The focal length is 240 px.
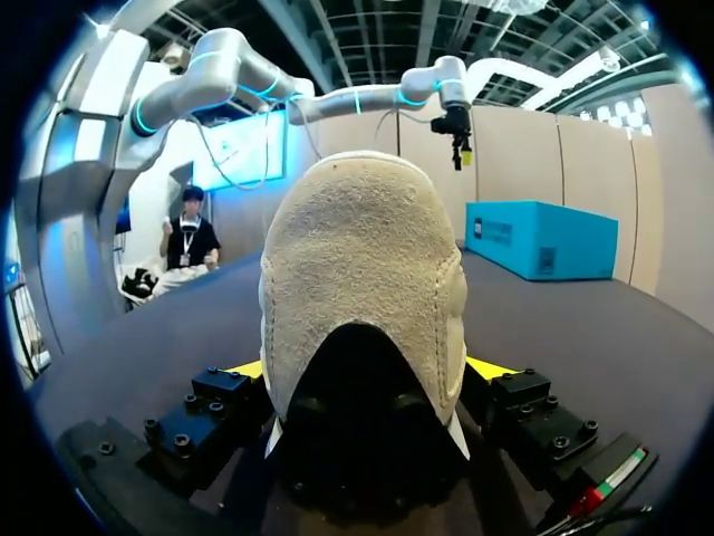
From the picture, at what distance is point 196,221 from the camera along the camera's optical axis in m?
1.453

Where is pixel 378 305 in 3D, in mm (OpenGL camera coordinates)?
(2, -7, -56)

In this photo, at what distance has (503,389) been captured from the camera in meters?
0.065

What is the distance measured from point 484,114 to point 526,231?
6.069 feet

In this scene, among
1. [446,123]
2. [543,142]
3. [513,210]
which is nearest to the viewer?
[513,210]

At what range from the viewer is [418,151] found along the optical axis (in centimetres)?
151.5

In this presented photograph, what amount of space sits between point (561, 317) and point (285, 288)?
29.4cm

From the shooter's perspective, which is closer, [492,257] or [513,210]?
[513,210]

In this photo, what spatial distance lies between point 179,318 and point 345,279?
0.285 metres

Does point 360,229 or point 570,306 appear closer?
point 360,229

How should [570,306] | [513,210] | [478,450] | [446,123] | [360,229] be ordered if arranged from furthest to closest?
[446,123]
[513,210]
[570,306]
[478,450]
[360,229]

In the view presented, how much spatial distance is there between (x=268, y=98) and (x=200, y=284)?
22.88 inches

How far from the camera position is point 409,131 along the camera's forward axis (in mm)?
1453

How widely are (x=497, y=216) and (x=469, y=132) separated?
26.0 cm

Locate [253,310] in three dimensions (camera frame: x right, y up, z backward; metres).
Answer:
(-0.141, -0.043, -0.253)

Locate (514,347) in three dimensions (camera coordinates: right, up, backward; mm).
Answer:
(124, -64, -171)

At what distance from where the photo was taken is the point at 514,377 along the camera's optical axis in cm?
7.0

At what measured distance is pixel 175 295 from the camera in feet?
0.944

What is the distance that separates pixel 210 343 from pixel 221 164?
2240 mm

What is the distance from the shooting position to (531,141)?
1397 mm

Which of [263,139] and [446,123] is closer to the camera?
[446,123]

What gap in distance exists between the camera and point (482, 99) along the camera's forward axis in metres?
3.321

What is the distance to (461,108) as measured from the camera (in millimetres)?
510
